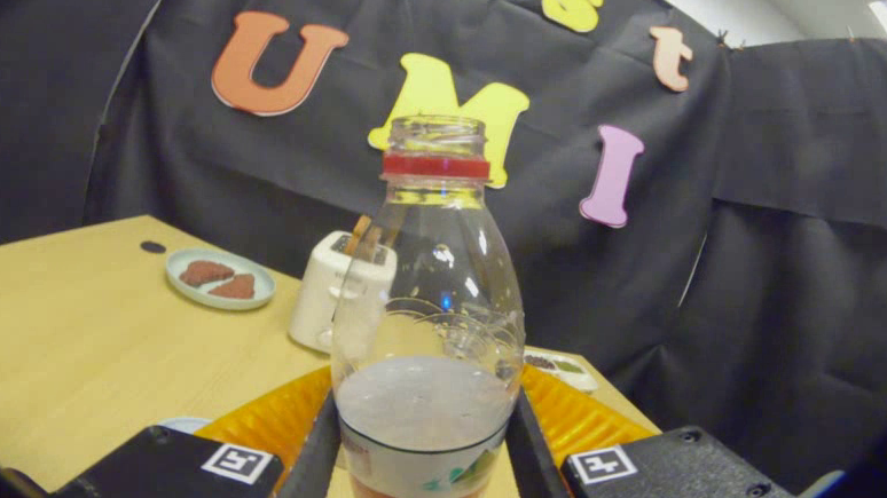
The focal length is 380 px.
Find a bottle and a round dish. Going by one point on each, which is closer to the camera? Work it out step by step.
Bottle: pixel (426, 325), depth ≈ 9.3 cm
Round dish: pixel (191, 254), depth ≈ 59.9 cm
Compare the depths: 9.3 < 59.9
Closer: bottle
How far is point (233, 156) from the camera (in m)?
0.790
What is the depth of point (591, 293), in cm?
94.6
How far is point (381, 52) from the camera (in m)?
0.833
